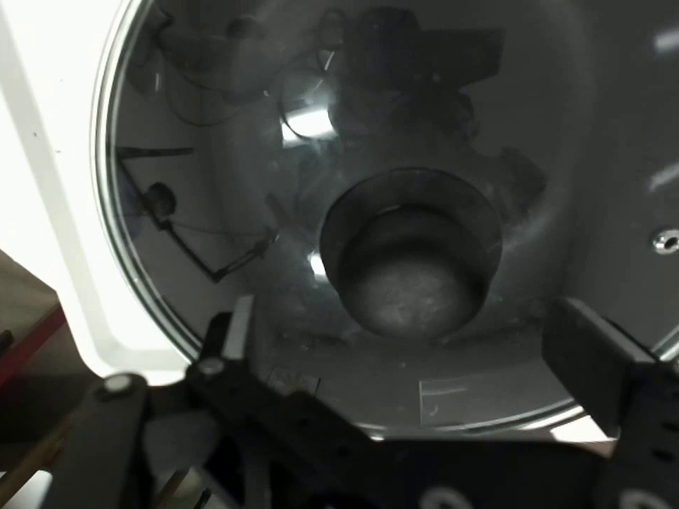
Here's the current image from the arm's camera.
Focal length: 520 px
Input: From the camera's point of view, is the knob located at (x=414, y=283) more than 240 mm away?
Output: No
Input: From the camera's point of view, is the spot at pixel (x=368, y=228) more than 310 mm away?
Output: No
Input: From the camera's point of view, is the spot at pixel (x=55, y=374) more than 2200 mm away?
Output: No
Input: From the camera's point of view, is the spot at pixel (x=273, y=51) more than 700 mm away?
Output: No
